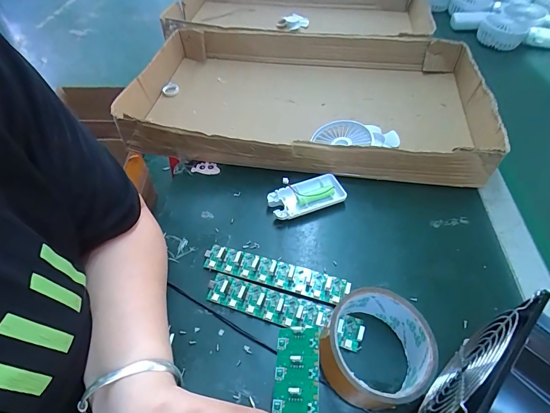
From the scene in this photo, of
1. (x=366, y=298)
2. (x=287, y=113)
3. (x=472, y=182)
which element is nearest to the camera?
(x=366, y=298)

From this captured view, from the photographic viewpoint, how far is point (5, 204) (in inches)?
7.77

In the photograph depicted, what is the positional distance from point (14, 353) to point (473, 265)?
411 mm

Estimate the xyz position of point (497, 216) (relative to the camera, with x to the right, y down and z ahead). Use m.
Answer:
(0.269, 0.012, 0.403)

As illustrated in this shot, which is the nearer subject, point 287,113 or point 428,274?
point 428,274

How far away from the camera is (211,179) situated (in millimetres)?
464

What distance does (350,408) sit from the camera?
0.933 feet

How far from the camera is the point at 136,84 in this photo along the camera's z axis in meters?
0.523

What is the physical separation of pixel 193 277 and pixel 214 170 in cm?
16.6

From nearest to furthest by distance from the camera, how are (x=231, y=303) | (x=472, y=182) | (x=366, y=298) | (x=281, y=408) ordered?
(x=281, y=408), (x=366, y=298), (x=231, y=303), (x=472, y=182)

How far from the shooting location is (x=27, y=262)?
0.671 feet

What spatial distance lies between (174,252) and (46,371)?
0.610ft

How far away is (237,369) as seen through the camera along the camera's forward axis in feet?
1.001

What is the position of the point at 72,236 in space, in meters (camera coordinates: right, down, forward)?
(-0.154, 0.023, 0.253)

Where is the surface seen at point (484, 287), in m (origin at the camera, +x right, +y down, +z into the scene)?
(0.220, 0.085, 0.351)

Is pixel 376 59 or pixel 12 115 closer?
pixel 12 115

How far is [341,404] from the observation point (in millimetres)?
286

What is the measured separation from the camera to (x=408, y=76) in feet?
1.983

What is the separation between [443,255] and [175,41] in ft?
1.849

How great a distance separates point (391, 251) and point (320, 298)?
0.335 ft

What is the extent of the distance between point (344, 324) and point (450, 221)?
194mm

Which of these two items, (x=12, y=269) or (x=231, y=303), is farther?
(x=231, y=303)

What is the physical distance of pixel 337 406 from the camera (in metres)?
0.285
